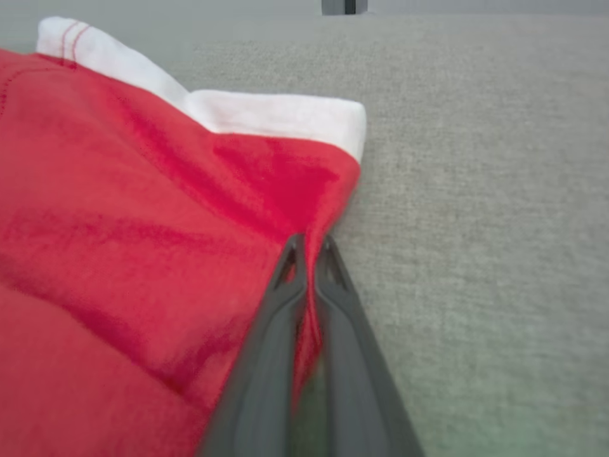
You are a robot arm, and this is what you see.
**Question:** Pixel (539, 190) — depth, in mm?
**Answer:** That's 103 mm.

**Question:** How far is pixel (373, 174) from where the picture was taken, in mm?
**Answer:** The camera is 116 mm from pixel (373, 174).

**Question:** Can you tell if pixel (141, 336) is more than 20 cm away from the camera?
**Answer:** No

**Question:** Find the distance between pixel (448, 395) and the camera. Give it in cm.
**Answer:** It's roughly 7.4 cm from the lens.

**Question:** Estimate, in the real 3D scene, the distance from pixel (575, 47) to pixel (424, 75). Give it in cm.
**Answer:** Just about 8.8 cm.

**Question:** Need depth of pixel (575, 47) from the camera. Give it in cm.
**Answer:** That's 15.4 cm.

